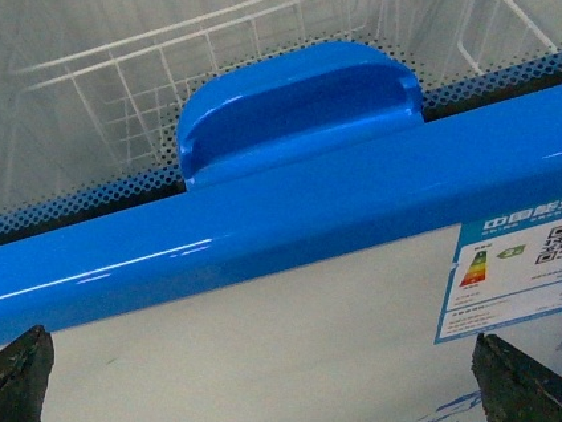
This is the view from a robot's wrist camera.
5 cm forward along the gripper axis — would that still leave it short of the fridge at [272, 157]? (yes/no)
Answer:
yes
